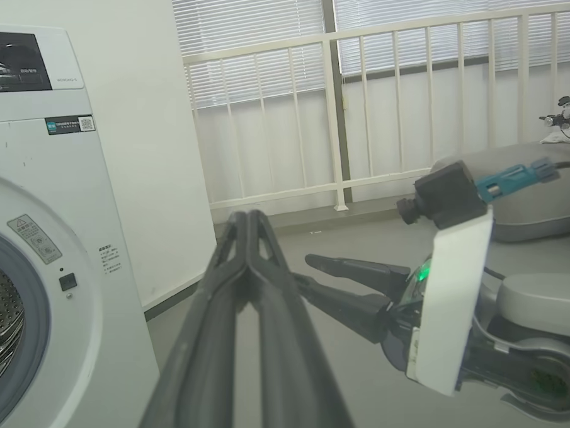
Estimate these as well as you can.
the spot at pixel (59,415) depth value	0.44 m
Euclidean the spot at pixel (59,415)–the spot at pixel (275,152)	1.50 m
Euclidean the spot at pixel (21,174)–the spot at pixel (282,188)	1.49 m
distance from camera to the spot at pixel (505,18)	1.49 m
distance from camera to the spot at pixel (554,74)	1.59 m
the spot at pixel (275,152) depth (from camera)	1.75 m
Euclidean distance the spot at pixel (554,74) to the spot at pixel (330,44)	1.13 m
camera distance difference the spot at pixel (282,188) vs the spot at pixel (330,44)	0.33 m
